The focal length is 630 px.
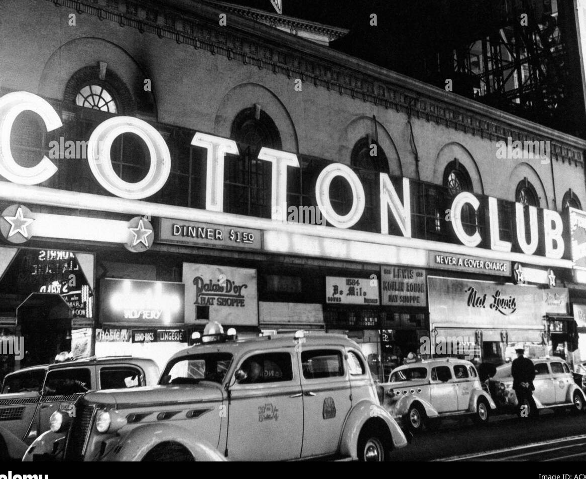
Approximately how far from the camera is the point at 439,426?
15.9 metres

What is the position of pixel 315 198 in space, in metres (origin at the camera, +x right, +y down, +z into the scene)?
(0.65, -1.18, 18.09)

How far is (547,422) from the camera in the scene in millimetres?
16285

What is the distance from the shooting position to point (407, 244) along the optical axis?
19952mm

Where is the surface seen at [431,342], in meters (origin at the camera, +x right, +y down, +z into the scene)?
(4.68, 3.49, 21.21)

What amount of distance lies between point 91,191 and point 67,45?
131 inches

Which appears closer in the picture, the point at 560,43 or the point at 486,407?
the point at 486,407

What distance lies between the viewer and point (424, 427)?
15.1m

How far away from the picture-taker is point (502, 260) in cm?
2293

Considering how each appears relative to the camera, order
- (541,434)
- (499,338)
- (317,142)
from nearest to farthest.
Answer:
(541,434) → (317,142) → (499,338)

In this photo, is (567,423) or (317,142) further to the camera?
(317,142)

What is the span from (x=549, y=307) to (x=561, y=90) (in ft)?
35.4

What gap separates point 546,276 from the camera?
24.8 m

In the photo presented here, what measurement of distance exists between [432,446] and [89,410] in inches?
305

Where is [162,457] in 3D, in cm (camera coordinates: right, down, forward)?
(-140, 235, 679)

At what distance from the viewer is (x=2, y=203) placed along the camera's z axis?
1295 cm

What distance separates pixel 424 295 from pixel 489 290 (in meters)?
3.81

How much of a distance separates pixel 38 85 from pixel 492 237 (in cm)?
1584

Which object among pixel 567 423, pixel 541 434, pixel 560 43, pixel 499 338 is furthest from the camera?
pixel 560 43

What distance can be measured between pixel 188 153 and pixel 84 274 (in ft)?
13.2

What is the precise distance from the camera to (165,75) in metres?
15.8

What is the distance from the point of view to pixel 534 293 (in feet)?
81.7

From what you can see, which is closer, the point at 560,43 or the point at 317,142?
the point at 317,142
